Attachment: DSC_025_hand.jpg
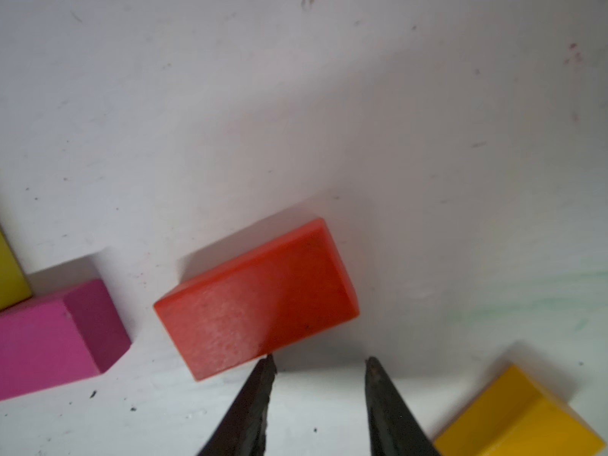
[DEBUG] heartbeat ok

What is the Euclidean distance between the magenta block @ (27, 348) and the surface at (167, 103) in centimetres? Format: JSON {"result_cm": 8.9}
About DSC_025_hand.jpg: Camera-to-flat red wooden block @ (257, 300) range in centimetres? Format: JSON {"result_cm": 7.7}
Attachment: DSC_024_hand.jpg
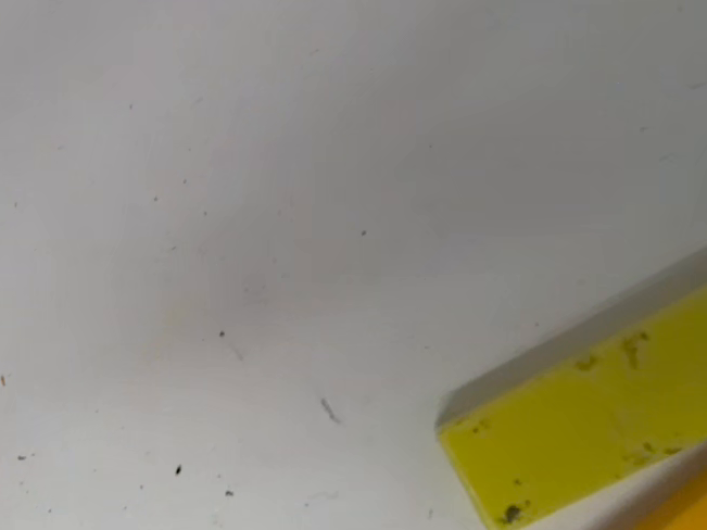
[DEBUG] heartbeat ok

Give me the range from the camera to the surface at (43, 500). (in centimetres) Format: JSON {"result_cm": 20.8}
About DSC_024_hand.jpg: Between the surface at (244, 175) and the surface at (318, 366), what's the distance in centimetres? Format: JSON {"result_cm": 5.7}
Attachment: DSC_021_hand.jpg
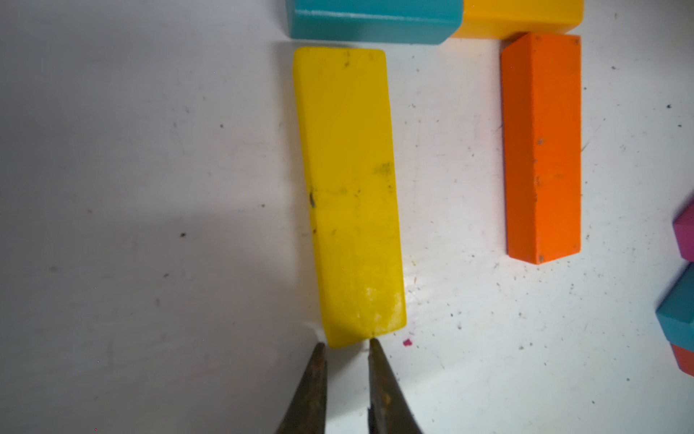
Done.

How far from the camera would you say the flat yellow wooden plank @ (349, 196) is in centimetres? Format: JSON {"result_cm": 7.9}
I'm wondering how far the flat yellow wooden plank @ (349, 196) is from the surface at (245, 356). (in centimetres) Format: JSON {"result_cm": 6.7}
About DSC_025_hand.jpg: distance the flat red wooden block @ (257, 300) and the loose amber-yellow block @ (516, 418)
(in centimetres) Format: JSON {"result_cm": 9.4}
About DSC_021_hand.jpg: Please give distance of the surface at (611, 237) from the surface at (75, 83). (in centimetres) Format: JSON {"result_cm": 24.0}
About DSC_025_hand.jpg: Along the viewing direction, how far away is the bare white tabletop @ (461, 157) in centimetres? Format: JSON {"result_cm": 7.9}
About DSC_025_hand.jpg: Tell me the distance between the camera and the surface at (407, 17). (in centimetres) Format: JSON {"result_cm": 7.2}
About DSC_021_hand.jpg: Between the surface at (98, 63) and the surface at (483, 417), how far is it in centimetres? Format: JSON {"result_cm": 20.3}
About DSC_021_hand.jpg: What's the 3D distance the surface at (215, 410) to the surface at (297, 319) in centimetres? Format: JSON {"result_cm": 4.1}
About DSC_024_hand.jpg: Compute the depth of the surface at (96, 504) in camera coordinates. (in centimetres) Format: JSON {"result_cm": 20.8}
